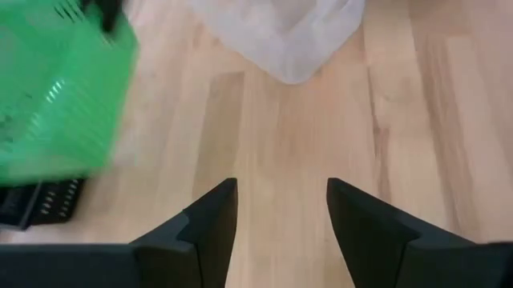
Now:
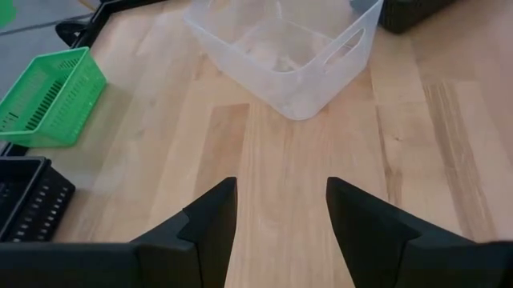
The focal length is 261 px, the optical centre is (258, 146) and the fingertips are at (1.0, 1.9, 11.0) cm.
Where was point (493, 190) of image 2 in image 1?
[473, 143]
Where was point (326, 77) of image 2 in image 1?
[321, 39]
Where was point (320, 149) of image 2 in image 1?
[313, 112]
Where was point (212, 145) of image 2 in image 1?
[211, 113]
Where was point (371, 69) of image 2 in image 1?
[364, 28]
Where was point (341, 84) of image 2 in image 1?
[334, 46]
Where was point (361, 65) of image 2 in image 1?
[355, 26]
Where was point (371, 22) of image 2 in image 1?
out of view
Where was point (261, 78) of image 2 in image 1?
[255, 44]
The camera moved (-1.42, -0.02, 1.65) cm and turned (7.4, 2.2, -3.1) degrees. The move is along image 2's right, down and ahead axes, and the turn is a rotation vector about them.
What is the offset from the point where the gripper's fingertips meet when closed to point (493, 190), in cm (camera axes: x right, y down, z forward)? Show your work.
Same point in image 1: (473, 143)
Lens distortion: small
With the camera's turn undone = (473, 143) rotated by (-7.4, -2.2, 3.1) degrees = (458, 188)
Disparity in x = 458 − 493 = -35 px
Pixels from centre = 458 − 258 = 200 px
Depth = (focal length × move right − pixels from centre × move ahead) ÷ disparity = (261 × (-1.42) − 200 × 1.65) ÷ (-35) = (-370.62 − 330) ÷ (-35) = -700.62 ÷ (-35) = 20.0 cm
Right of the camera ≈ 18.3 cm
Down from the camera ≈ 3.4 cm
From the fingertips = (right, down, depth) − fingertips = (18.3, 3.4, 20.0) − (1.0, 1.9, 11.0) = (17.3, 1.5, 9.0) cm
Between the fingers? no
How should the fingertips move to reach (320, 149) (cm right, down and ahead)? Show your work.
Same point in image 1: (313, 112)
Lens distortion: small
With the camera's turn undone = (313, 112) rotated by (-7.4, -2.2, 3.1) degrees = (303, 149)
Disparity in x = 303 − 320 = -17 px
Pixels from centre = 303 − 258 = 45 px
Depth = (focal length × move right − pixels from centre × move ahead) ÷ disparity = (261 × (-1.42) − 45 × 1.65) ÷ (-17) = (-370.62 − 74.25) ÷ (-17) = -444.87 ÷ (-17) = 26.2 cm
Right of the camera = (x − centre x) × depth ÷ focal length = (320 − 258) × 26.2 ÷ 261 = 6.2 cm
Down from the camera = (y − centre y) × depth ÷ focal length = (149 − 146) × 26.2 ÷ 261 = 0.3 cm
From the fingertips = (right, down, depth) − fingertips = (6.2, 0.3, 26.2) − (1.0, 1.9, 11.0) = (5.2, -1.6, 15.2) cm
Between the fingers? no
